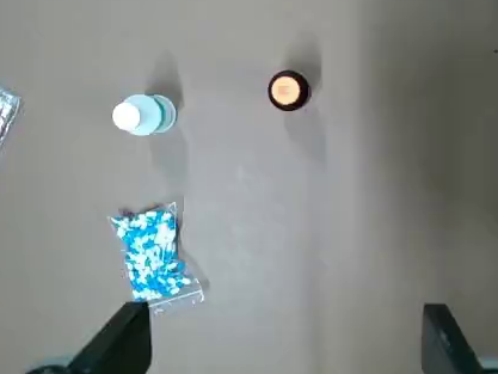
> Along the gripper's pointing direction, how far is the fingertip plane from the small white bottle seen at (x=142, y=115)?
34.8 cm.
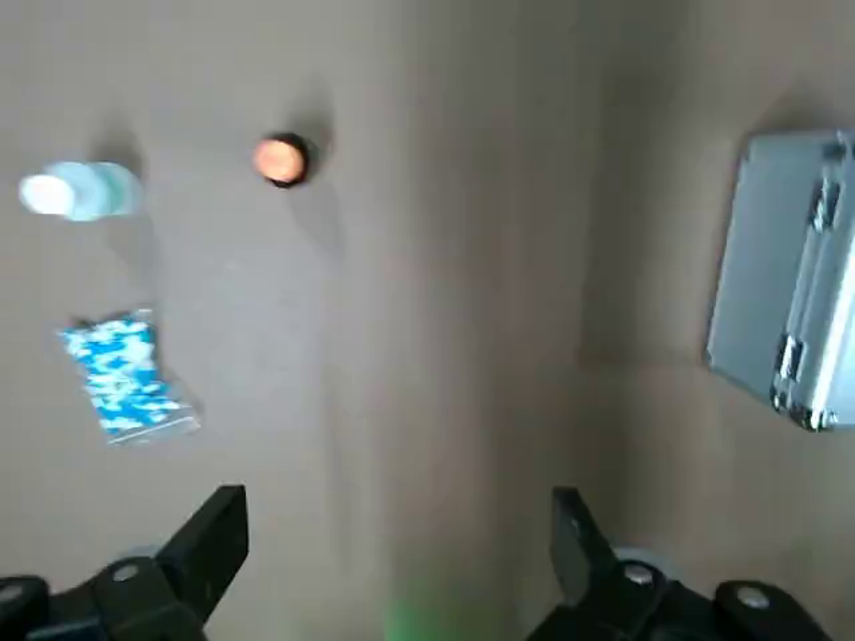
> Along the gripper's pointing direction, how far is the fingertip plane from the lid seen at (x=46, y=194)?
23.6 cm.
